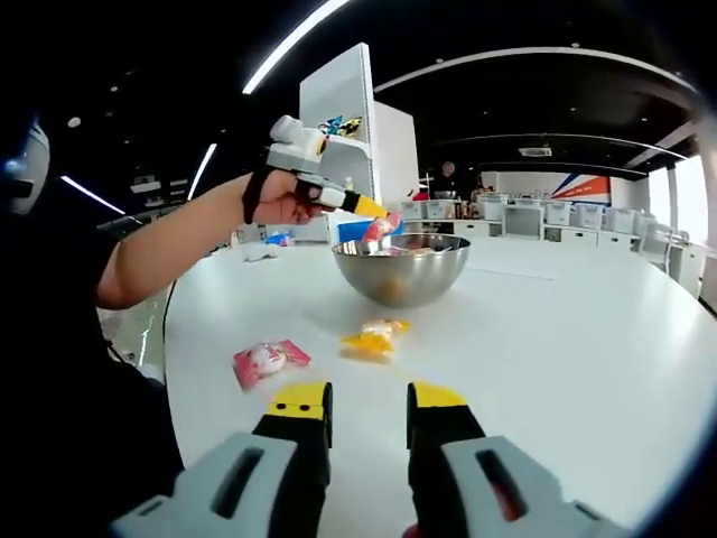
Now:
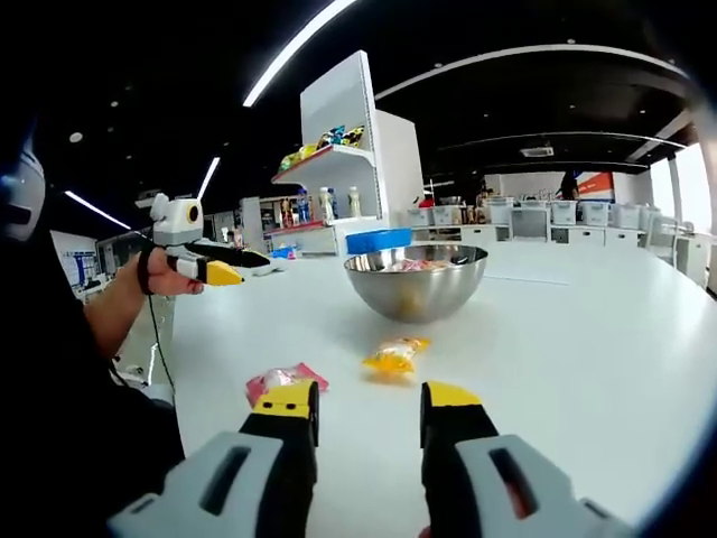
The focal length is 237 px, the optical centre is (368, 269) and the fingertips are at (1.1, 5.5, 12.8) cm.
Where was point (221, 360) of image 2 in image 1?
[210, 337]
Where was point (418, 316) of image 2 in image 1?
[400, 300]
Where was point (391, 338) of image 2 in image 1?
[372, 318]
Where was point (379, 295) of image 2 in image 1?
[362, 277]
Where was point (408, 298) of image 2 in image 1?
[390, 281]
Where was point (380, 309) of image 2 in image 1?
[363, 291]
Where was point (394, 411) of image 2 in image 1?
[374, 388]
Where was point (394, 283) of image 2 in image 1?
[378, 266]
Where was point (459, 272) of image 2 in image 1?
[441, 259]
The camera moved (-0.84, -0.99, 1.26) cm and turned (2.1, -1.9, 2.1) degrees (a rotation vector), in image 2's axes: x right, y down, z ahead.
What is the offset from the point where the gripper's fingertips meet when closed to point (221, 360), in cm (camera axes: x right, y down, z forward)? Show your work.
In image 1: (210, 337)
Lens distortion: too large to triangulate
Depth by eye: about 25.4 cm
Right of the camera: about -19.7 cm
Down from the camera: about 12.1 cm
Offset = (right, down, depth) - fingertips = (-19.7, 12.1, 25.4) - (1.1, 5.5, 12.8) = (-20.8, 6.6, 12.6) cm
Between the fingers? no
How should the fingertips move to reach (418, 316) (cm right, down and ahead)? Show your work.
In image 1: (400, 300)
Lens distortion: small
With the camera's turn undone = (400, 300) rotated by (-2.1, 1.9, -2.1) degrees = (410, 308)
Shift in x = 410 - 418 = -8 px, too small to triangulate
Depth by eye: about 27.3 cm
Right of the camera: about 5.9 cm
Down from the camera: about 5.5 cm
Offset = (right, down, depth) - fingertips = (5.9, 5.5, 27.3) - (1.1, 5.5, 12.8) = (4.8, 0.0, 14.5) cm
Between the fingers? no
